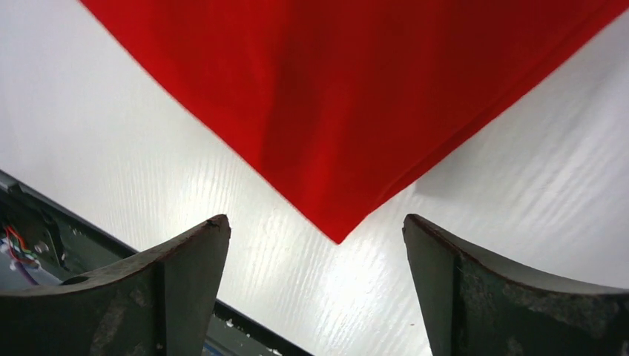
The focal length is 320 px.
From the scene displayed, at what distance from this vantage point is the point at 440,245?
104mm

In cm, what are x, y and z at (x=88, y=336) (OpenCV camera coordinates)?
(-4.3, 2.9, 6.0)

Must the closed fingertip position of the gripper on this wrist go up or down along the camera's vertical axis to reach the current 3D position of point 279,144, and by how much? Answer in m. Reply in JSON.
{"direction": "up", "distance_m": 0.039}

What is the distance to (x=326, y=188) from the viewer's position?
179 millimetres

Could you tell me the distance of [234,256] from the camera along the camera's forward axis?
247 millimetres

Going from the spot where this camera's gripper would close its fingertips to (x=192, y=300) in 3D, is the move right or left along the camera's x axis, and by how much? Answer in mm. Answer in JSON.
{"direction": "left", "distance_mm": 41}

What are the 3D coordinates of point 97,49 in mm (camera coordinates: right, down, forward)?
(-141, -85, 204)

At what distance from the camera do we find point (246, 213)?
0.723 ft

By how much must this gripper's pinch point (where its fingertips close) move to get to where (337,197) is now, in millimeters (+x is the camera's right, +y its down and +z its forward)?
(12, -9, 29)

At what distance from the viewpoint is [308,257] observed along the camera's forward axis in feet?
0.710

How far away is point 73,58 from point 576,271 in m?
0.322

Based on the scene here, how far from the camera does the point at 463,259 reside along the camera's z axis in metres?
0.090

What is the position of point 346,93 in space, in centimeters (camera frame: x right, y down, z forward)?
(1.3, -4.1, 15.0)

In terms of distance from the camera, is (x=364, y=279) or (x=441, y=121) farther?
(x=364, y=279)

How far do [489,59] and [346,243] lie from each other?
0.407 ft

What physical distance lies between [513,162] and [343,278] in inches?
4.87

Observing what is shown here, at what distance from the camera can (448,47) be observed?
0.124 m

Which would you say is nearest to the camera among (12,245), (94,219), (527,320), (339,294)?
(527,320)

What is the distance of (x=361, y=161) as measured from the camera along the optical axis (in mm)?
163

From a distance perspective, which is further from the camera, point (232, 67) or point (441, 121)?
point (232, 67)

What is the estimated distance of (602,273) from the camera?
0.146 metres

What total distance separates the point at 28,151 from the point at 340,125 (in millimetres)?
314

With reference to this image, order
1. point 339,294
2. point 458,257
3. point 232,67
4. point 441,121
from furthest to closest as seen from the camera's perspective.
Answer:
1. point 339,294
2. point 232,67
3. point 441,121
4. point 458,257

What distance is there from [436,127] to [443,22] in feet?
0.137

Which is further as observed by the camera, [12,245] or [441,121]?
[12,245]

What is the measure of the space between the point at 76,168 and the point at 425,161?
11.51 inches

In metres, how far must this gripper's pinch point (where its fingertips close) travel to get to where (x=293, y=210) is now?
0.054
